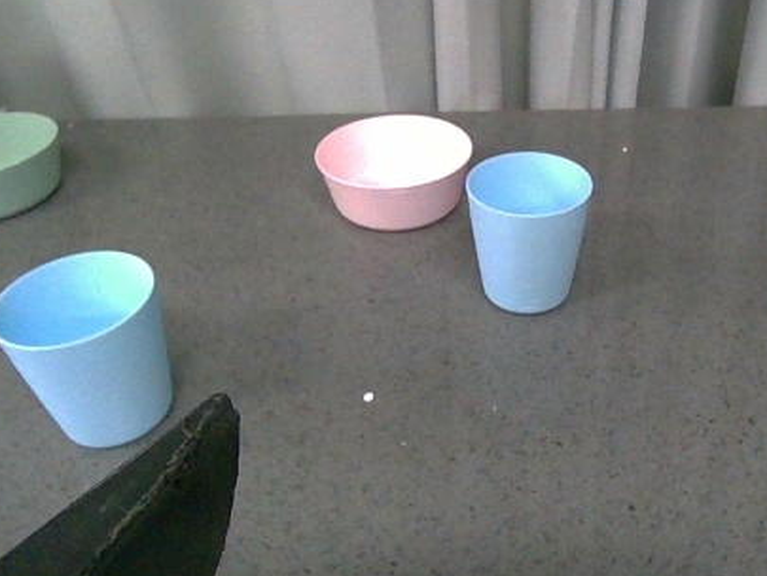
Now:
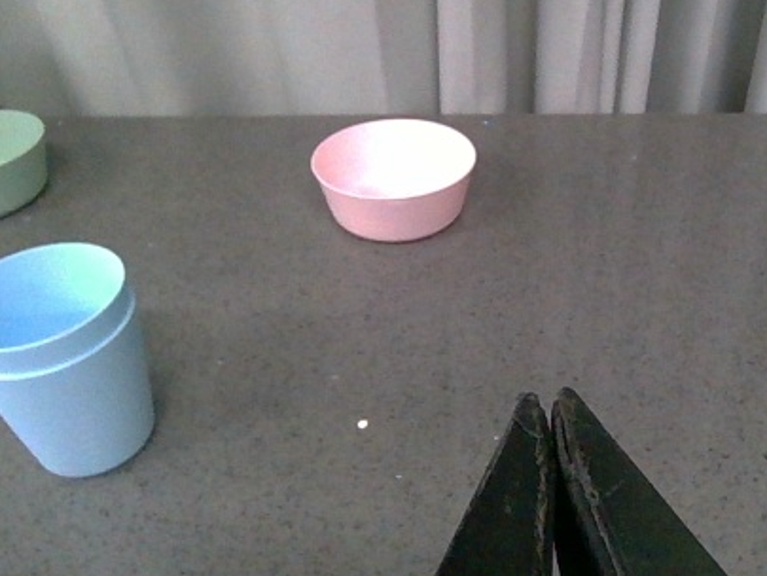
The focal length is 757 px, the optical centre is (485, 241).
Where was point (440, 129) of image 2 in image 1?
[438, 124]
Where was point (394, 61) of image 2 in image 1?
[393, 61]
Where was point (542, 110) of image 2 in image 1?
[536, 106]
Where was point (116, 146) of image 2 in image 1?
[125, 146]
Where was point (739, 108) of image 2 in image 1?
[727, 101]
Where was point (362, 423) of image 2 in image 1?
[368, 396]
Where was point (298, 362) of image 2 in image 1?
[305, 342]
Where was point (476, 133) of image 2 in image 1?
[473, 128]
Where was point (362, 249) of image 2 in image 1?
[365, 237]
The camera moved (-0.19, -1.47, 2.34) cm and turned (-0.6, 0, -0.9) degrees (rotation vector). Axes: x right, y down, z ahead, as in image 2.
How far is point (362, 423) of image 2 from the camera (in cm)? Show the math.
Same point in image 1: (368, 396)
Lens distortion: small
Without the rotation = (368, 396) rotated by (0.6, 0, 0.9) degrees = (366, 386)
Shift in y = 386 - 423 = -37 px
Pixels from centre = 386 - 241 = 145 px
Depth = (focal length * move down - pixels from centre * move ahead) / shift = (757 * (-1.47) - 145 * 2.34) / (-37) = (-1112.79 - 339.3) / (-37) = -1452.09 / (-37) = 39.2 cm
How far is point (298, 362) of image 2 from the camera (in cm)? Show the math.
Same point in image 1: (305, 342)
Lens distortion: small
Without the rotation = (305, 342) rotated by (0.6, 0, 0.9) degrees = (304, 331)
Shift in y = 331 - 362 = -31 px
Pixels from centre = 331 - 241 = 90 px
Depth = (focal length * move down - pixels from centre * move ahead) / shift = (757 * (-1.47) - 90 * 2.34) / (-31) = (-1112.79 - 210.6) / (-31) = -1323.39 / (-31) = 42.7 cm
